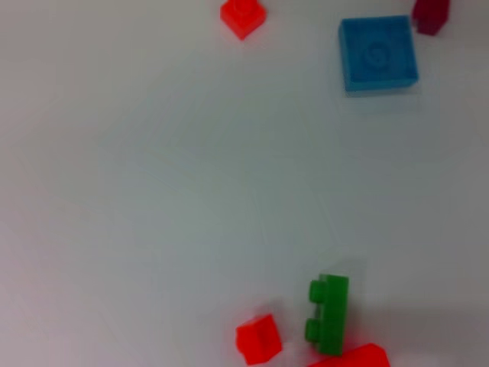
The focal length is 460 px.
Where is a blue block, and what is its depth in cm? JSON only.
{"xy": [377, 53], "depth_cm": 21.6}
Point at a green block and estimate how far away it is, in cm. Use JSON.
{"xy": [328, 313], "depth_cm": 18.9}
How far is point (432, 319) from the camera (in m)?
0.20
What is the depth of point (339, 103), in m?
0.22
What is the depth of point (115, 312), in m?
0.20
